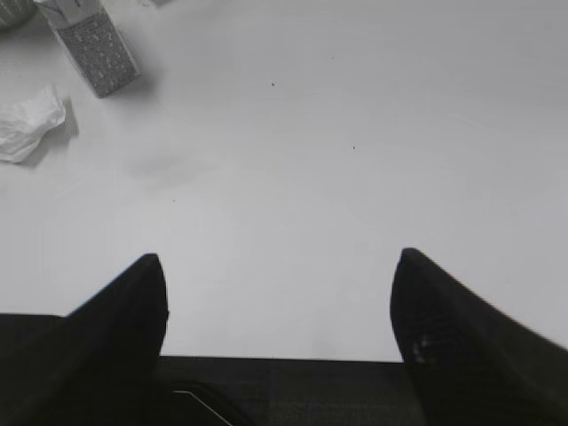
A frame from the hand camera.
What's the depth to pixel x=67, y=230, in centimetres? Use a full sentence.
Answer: Relative to the camera, pixel x=67, y=230 sits at a depth of 32.4cm.
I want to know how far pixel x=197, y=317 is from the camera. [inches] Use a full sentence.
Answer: Measured from the camera, pixel x=197, y=317 is 11.8in away.
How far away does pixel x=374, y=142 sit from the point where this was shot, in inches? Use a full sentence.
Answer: From the lens, pixel x=374, y=142 is about 13.6in away.
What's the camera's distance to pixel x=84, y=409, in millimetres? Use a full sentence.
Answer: Pixel x=84, y=409 appears at a camera distance of 74mm.
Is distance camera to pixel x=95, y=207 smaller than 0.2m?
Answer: No
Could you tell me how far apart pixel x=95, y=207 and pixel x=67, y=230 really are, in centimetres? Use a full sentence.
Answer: Between pixel x=95, y=207 and pixel x=67, y=230, the distance is 2.6cm.
